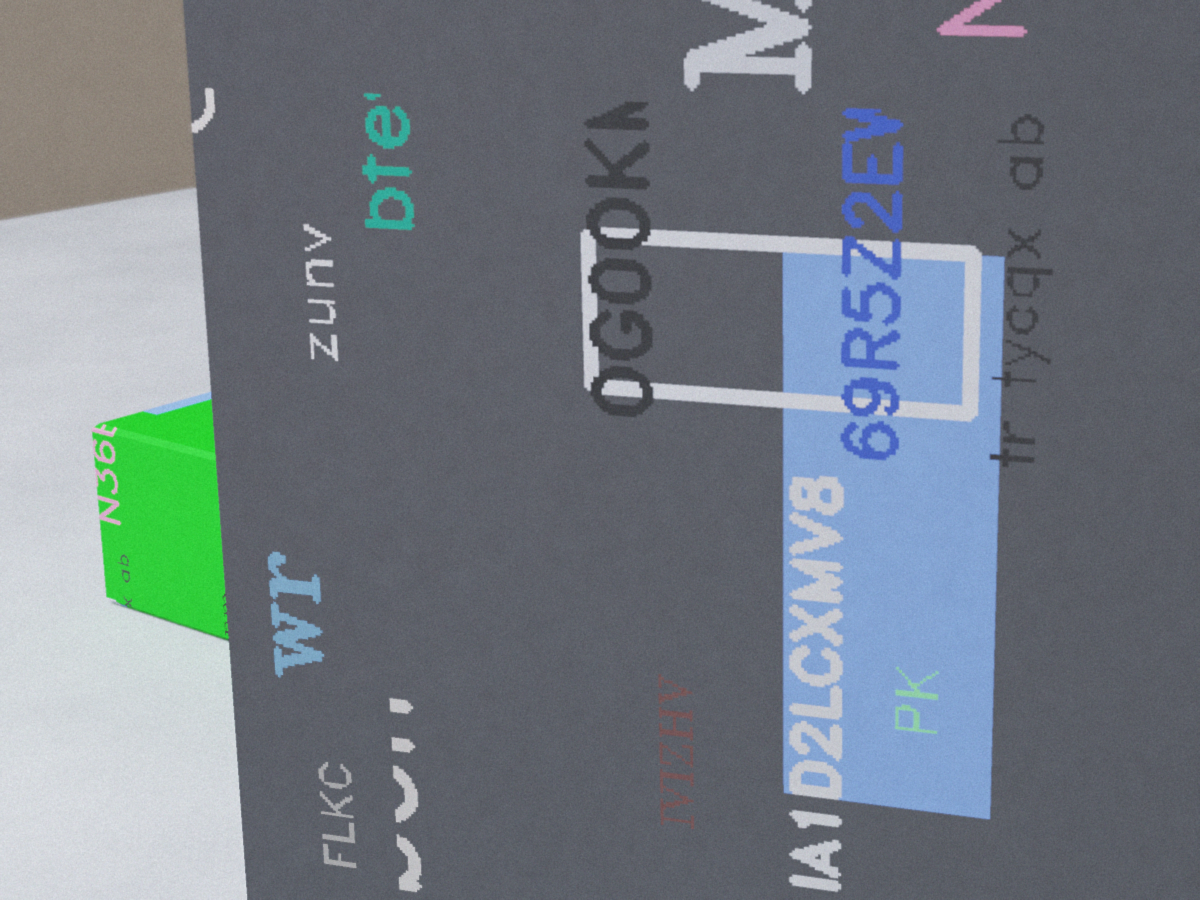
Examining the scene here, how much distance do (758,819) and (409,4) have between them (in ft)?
0.210

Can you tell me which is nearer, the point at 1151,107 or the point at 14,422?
the point at 1151,107

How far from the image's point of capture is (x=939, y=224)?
0.160m

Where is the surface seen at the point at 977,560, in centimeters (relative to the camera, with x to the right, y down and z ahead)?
(2.6, 0.8, 16.6)

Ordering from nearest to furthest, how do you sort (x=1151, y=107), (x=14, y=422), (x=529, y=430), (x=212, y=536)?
(x=1151, y=107) < (x=529, y=430) < (x=212, y=536) < (x=14, y=422)

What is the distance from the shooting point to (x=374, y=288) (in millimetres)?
176

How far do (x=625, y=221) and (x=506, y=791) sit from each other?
0.150 feet

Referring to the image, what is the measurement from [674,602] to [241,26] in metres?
0.052

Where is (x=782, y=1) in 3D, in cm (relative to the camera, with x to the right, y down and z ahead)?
(1.2, -3.0, 16.0)

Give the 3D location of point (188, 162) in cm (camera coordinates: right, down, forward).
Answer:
(-65.2, -45.5, 383.1)

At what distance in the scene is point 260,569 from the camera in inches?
7.34

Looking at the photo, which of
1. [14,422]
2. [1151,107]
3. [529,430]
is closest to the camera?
[1151,107]

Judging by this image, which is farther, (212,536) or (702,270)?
(212,536)

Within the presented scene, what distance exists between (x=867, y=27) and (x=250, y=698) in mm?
72

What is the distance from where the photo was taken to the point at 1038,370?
16.1 cm

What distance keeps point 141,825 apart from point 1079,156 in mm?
172

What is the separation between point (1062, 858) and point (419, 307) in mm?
60

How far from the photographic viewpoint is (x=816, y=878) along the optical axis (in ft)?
0.582

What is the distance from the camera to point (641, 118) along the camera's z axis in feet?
0.543

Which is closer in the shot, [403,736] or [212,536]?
[403,736]

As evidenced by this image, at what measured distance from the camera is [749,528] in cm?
17.1

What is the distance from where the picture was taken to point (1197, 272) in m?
0.156

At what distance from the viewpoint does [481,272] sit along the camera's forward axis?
0.173 meters
